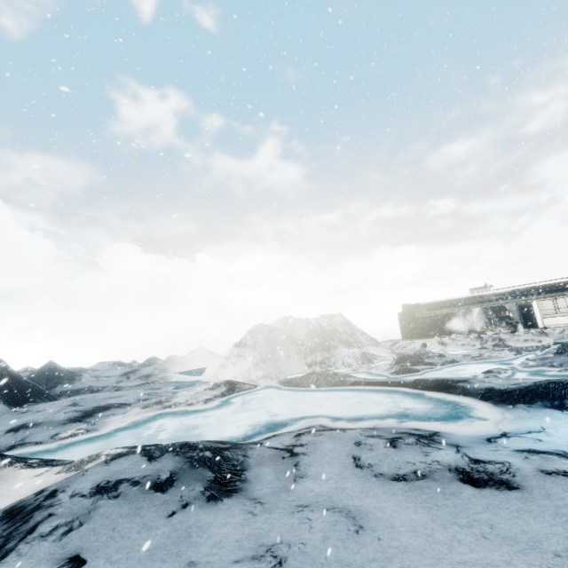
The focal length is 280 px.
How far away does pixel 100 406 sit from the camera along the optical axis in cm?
1773

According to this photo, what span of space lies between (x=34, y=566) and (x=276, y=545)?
12.0ft

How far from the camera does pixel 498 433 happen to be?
7.86m

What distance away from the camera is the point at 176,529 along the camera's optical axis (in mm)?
4992

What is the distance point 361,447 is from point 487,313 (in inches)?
1578

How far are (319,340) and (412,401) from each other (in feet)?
58.3

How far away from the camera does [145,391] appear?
24.7 m

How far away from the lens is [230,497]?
19.3 ft

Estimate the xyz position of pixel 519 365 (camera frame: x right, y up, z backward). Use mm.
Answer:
(13871, -4781, -16719)

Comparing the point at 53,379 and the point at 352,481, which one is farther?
the point at 53,379

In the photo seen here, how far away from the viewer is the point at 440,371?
62.5 feet

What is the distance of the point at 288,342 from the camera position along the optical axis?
31391 millimetres

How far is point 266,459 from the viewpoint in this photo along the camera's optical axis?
26.0ft

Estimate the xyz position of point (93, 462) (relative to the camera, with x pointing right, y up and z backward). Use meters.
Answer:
(-5.00, -4.70, -7.46)

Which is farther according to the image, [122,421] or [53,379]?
[53,379]

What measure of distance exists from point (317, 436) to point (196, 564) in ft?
16.7

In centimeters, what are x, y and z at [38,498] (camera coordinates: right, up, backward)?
(-542, -474, -628)

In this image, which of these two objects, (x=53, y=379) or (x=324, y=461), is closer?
(x=324, y=461)

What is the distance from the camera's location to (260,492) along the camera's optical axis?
6.19 meters

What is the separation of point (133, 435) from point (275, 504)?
10.9m

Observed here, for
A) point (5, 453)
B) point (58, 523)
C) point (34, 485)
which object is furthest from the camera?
point (5, 453)

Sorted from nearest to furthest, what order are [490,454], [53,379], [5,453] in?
[490,454] → [5,453] → [53,379]

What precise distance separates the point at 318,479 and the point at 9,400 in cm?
2747
